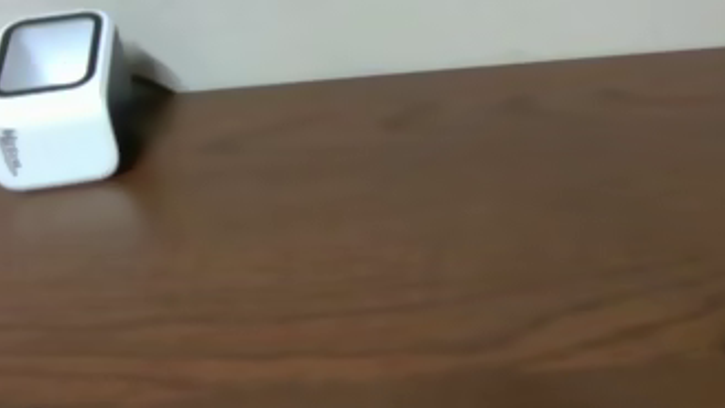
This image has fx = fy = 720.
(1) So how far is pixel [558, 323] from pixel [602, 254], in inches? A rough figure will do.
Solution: approximately 2 in
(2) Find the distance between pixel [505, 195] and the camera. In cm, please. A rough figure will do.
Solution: approximately 43 cm
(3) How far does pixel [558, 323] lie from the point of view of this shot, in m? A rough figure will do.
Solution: approximately 0.34 m
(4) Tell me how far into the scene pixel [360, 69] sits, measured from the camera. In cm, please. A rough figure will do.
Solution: approximately 61 cm
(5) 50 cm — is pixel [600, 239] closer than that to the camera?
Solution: yep
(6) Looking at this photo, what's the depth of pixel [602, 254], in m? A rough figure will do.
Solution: approximately 0.37 m
